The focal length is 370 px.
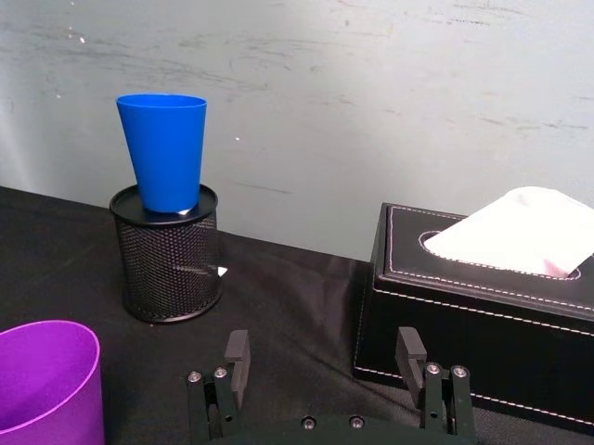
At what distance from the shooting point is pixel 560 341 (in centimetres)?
21.6

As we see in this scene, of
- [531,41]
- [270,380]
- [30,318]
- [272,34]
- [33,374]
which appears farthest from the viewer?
[272,34]

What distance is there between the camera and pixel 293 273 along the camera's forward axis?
0.384 m

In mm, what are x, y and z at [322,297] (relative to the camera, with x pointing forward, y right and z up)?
(356, 26, -72)

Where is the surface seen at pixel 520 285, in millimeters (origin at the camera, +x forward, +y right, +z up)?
(235, 145, -40)

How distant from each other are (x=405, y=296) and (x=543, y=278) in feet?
0.329

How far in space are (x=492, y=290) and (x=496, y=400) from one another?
84 millimetres

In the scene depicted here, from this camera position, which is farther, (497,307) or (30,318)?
(30,318)

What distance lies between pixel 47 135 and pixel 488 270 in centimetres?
91.6

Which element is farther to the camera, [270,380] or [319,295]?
[319,295]

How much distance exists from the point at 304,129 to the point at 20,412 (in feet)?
1.784

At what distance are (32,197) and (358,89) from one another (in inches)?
19.79

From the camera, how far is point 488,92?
0.538 m

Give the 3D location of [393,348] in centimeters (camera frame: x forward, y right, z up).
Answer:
(25.1, 6.7, -8.6)

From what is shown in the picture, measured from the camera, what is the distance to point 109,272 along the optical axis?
365 mm

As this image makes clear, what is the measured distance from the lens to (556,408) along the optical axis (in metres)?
0.239

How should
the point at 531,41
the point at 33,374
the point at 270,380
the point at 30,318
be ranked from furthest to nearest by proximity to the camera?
1. the point at 531,41
2. the point at 30,318
3. the point at 270,380
4. the point at 33,374

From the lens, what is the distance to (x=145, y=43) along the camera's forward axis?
0.654m

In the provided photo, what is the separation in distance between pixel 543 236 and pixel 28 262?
1.508 ft

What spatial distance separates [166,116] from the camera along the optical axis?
0.797 ft

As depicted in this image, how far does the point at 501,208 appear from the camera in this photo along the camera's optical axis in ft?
0.902

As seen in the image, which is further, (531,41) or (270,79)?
(270,79)

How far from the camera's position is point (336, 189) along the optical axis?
67.4 centimetres
